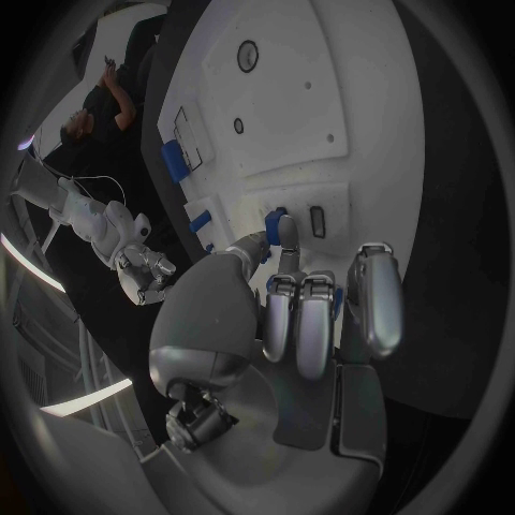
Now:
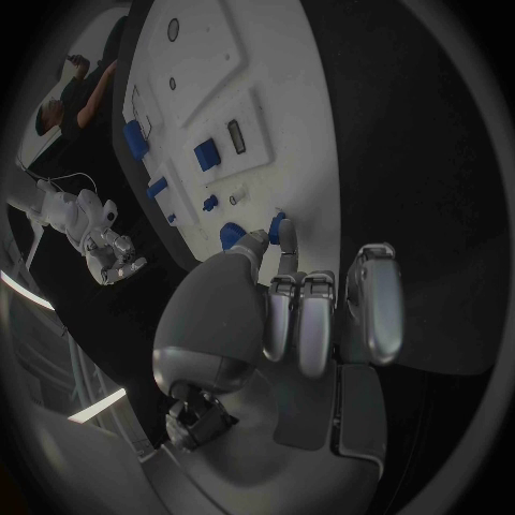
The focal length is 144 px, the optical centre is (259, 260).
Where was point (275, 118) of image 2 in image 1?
[360, 220]
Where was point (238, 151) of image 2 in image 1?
[315, 235]
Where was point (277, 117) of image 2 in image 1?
[362, 221]
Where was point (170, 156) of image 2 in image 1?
[217, 192]
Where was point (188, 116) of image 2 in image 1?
[256, 172]
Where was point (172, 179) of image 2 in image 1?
[217, 215]
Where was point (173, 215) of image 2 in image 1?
[211, 244]
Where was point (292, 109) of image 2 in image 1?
[379, 221]
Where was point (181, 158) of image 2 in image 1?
[234, 201]
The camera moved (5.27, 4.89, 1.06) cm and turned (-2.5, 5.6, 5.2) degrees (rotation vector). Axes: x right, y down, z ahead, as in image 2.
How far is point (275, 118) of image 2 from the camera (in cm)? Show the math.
Match in image 1: (360, 220)
Lens distortion: too large to triangulate
Depth ~ 8.6 cm
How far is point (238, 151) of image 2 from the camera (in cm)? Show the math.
Match in image 1: (315, 235)
Lens distortion: too large to triangulate
Depth ~ 11.1 cm
